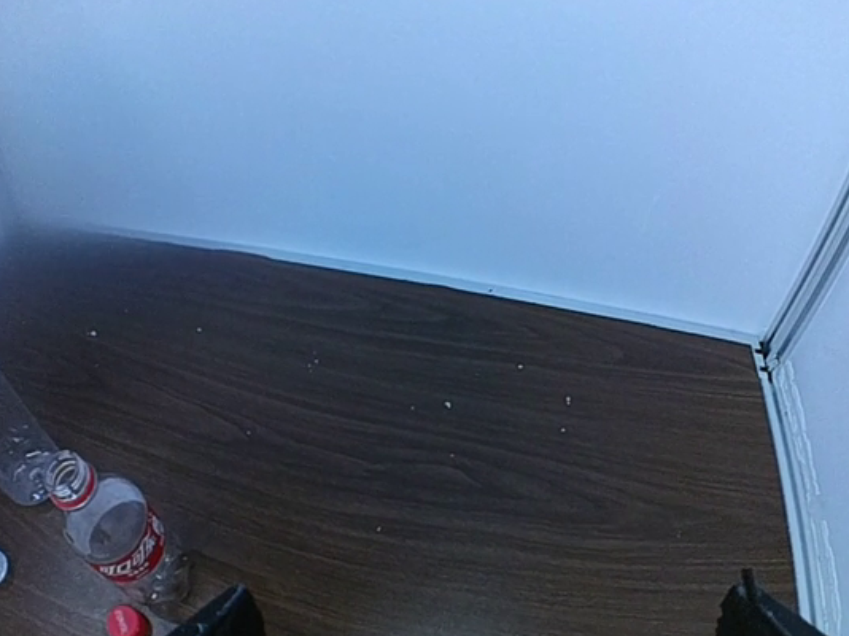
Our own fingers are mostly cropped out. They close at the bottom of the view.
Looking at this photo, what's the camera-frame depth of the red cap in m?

0.292

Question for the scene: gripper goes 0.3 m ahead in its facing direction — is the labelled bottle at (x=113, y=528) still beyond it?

No

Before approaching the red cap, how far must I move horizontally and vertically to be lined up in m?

0.256 to the left, then 0.221 down

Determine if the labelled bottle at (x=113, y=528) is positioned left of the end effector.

Yes

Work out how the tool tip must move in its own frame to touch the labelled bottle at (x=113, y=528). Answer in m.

0.218 to the left, then 0.115 down, then 0.122 forward

